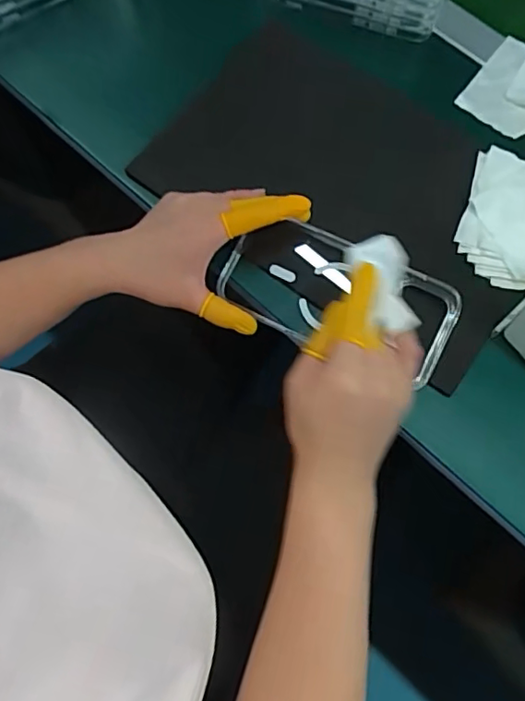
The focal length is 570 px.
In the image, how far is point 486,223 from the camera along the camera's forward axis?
431 millimetres

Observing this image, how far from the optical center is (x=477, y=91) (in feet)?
1.573

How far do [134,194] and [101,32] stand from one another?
277 mm

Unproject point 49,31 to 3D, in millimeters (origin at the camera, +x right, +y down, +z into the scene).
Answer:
(-226, -337, 598)

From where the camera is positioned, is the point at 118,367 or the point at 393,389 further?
the point at 118,367

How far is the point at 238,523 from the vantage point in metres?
0.571

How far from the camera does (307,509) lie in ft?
1.185

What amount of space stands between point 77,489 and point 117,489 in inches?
1.42

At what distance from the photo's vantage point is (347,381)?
0.334 meters

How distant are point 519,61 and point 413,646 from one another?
3.139ft

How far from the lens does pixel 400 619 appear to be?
105.1cm

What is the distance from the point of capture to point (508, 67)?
1.592ft

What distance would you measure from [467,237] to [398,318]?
0.121 m

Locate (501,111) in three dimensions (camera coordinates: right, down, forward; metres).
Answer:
(0.206, -0.206, 0.477)

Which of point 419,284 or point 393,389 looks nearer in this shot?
point 393,389

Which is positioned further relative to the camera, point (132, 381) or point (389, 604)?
point (389, 604)

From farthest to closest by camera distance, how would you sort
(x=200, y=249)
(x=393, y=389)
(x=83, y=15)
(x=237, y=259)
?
(x=83, y=15), (x=237, y=259), (x=200, y=249), (x=393, y=389)

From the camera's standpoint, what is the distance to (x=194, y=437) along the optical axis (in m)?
0.584

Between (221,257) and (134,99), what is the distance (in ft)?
1.001

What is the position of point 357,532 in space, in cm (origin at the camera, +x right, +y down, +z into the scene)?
(5.9, 11.1, 35.6)

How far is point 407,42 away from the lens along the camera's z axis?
19.55 inches

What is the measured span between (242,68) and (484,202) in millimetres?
297

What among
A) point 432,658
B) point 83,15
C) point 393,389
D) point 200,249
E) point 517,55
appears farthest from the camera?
point 432,658
